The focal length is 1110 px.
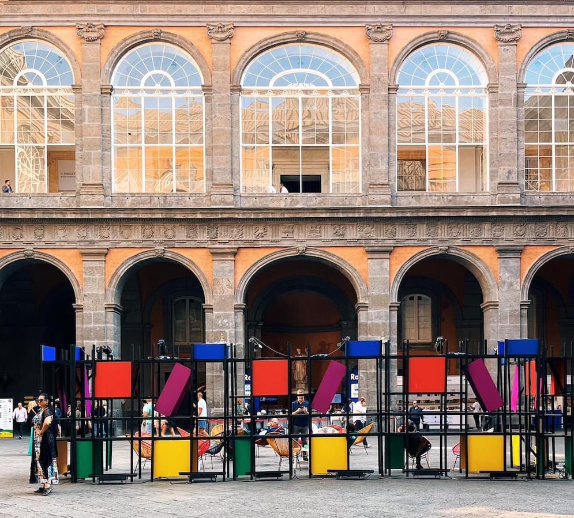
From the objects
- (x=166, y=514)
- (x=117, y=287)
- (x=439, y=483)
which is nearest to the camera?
(x=166, y=514)

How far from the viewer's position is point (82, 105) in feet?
114

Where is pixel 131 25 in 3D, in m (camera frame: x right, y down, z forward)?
(-4.90, -7.37, 35.18)

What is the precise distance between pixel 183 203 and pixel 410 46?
8.70 meters

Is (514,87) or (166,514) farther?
(514,87)

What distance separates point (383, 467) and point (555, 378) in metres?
3.59

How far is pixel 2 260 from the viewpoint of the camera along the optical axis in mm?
34663

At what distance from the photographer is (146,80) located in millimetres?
35276

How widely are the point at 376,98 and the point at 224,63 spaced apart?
4.91m

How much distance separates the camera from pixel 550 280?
40181 millimetres

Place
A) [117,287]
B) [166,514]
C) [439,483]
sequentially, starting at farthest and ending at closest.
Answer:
[117,287], [439,483], [166,514]

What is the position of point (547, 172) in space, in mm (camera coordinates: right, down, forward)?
(8292, -2758, 35521)

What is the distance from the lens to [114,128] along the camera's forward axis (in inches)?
1382

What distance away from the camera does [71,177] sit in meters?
35.8

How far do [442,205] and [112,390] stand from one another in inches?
671

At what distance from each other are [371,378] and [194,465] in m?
14.8

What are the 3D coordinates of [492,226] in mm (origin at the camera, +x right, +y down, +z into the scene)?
(6390, -1023, 34681)

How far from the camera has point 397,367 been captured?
36.8 meters

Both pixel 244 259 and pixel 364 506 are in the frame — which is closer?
pixel 364 506

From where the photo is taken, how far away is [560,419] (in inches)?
1456

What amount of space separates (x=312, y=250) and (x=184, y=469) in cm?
1560

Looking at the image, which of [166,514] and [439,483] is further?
[439,483]

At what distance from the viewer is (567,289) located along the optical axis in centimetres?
4015
